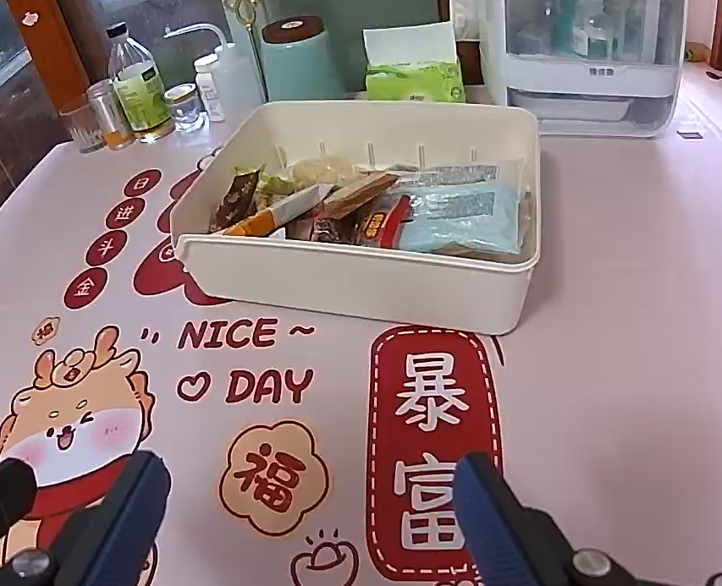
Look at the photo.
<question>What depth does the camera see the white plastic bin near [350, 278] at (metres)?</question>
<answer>Roughly 0.389 m from the viewpoint.</answer>
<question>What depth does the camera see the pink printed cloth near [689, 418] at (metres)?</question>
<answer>Roughly 0.327 m from the viewpoint.</answer>
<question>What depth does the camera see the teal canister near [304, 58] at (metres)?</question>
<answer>Roughly 0.624 m from the viewpoint.</answer>
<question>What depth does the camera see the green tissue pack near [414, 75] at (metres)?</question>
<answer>Roughly 0.618 m from the viewpoint.</answer>
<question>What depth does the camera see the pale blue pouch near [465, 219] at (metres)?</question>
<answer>Roughly 0.383 m from the viewpoint.</answer>
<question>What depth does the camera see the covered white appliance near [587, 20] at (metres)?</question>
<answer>Roughly 0.492 m from the viewpoint.</answer>
